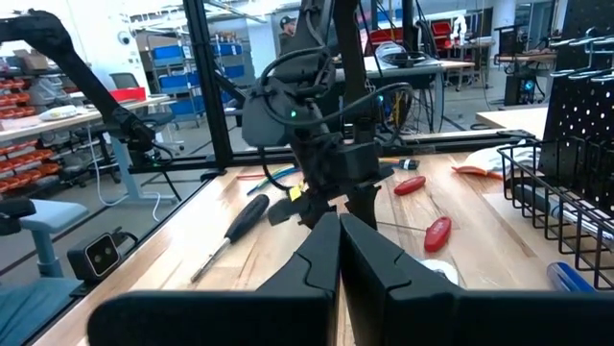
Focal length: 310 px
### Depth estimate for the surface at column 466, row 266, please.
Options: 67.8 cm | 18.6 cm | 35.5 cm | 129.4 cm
35.5 cm

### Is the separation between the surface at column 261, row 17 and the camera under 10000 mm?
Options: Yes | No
Yes

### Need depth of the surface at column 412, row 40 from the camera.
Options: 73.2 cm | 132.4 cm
132.4 cm

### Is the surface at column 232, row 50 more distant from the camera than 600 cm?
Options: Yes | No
No

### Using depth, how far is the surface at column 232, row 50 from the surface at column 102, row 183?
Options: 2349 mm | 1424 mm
2349 mm

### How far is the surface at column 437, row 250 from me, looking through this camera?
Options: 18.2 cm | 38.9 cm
38.9 cm

